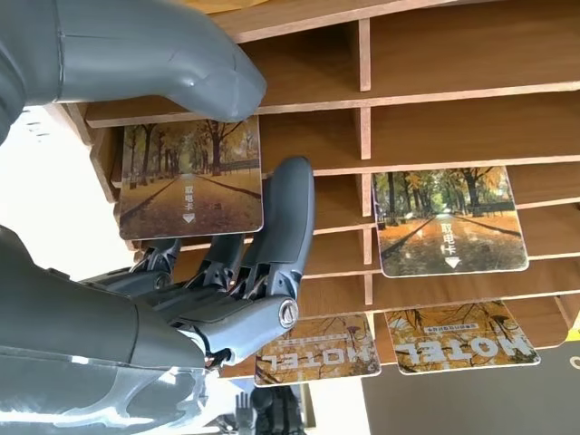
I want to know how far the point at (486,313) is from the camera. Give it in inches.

7.3

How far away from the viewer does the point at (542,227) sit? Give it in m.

0.183

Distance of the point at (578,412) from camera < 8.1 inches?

No.

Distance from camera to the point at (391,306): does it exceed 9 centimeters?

Yes.

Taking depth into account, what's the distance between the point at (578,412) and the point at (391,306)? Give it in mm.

172

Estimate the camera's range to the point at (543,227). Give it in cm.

18.3

